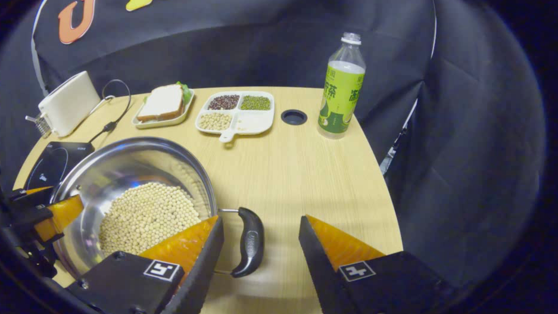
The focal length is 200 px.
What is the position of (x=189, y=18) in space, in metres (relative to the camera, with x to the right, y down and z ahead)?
(-0.263, -0.482, 0.393)

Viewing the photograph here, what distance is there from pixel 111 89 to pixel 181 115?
0.460m

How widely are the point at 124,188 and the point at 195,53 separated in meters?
0.516

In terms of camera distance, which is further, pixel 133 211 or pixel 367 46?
pixel 367 46

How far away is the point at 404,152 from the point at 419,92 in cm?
33.8

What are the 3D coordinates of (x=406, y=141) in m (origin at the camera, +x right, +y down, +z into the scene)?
(0.616, -0.072, 0.772)

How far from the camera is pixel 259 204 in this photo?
10.49 inches

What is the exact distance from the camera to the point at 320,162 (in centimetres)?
32.2

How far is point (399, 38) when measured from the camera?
1.438ft

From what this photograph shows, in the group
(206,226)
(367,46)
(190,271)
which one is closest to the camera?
(190,271)

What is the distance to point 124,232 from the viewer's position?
195 millimetres

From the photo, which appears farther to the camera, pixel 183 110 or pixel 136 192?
pixel 183 110

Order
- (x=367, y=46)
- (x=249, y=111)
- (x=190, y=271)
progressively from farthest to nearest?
(x=367, y=46) > (x=249, y=111) > (x=190, y=271)

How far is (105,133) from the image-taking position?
356 millimetres

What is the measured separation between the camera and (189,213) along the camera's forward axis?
9.34 inches

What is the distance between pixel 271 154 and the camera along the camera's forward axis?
33.5 cm

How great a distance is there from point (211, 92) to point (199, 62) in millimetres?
171

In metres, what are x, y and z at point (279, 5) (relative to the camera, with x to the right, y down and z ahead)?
(0.018, -0.499, 0.391)

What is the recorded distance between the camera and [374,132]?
0.784m

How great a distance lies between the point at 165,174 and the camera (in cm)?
26.1

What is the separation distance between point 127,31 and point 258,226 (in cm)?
77.1

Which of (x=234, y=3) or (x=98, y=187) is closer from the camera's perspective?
(x=98, y=187)

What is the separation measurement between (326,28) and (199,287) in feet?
2.225
